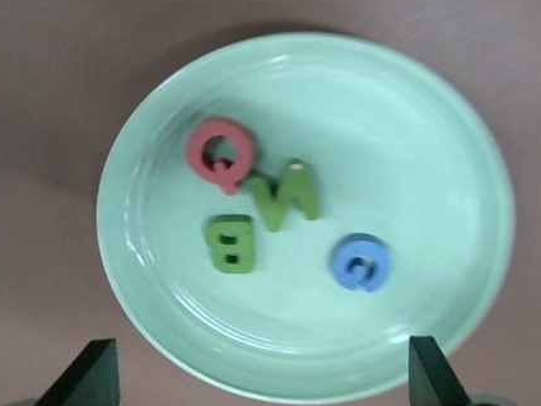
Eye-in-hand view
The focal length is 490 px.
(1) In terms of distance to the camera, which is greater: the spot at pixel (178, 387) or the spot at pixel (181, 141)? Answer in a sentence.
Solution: My answer is the spot at pixel (178, 387).
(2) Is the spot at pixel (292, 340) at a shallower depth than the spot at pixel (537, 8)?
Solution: no
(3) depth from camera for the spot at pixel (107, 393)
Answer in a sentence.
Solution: The camera is 15 cm from the spot at pixel (107, 393).
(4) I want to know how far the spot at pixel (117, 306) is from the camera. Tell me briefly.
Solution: Around 29 cm.
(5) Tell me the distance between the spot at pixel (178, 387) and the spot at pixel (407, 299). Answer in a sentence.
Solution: That's roughly 15 cm.
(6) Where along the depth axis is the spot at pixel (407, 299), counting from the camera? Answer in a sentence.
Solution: It's roughly 27 cm from the lens.
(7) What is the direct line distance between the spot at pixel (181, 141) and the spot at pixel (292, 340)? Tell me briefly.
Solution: 13 cm
